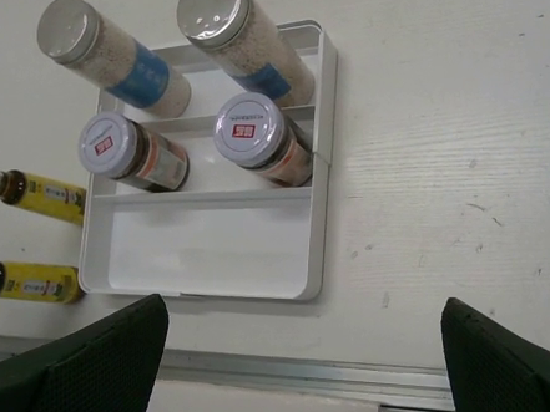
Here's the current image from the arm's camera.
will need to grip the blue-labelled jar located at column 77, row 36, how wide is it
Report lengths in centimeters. Maybe 5.6 cm.
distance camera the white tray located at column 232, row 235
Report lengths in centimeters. Approximately 50.6 cm.
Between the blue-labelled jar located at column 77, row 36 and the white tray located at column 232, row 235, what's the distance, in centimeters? 22.3 cm or so.
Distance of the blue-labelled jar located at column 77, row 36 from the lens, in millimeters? It's roughly 408 mm from the lens.
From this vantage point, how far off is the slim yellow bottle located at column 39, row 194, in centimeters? Maybe 50.1 cm.
